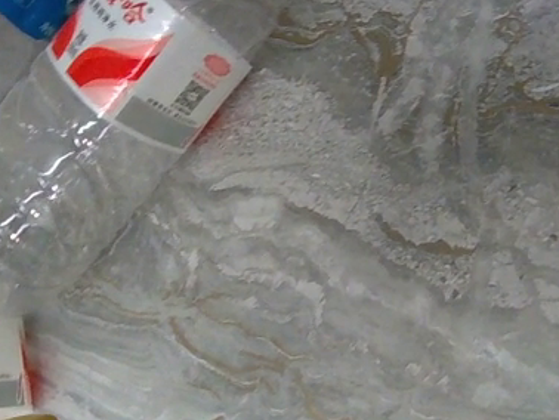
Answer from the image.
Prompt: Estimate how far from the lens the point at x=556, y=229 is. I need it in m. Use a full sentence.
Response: The distance between the lens and the point at x=556, y=229 is 0.186 m.

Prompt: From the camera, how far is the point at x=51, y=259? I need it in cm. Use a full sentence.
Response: The point at x=51, y=259 has a depth from the camera of 26.8 cm.

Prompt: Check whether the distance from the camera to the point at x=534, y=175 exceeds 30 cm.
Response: no

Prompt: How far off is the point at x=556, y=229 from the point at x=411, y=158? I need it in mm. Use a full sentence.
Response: In the real scene, the point at x=411, y=158 and the point at x=556, y=229 are separated by 60 mm, point to point.

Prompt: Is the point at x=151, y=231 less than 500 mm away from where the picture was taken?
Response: yes

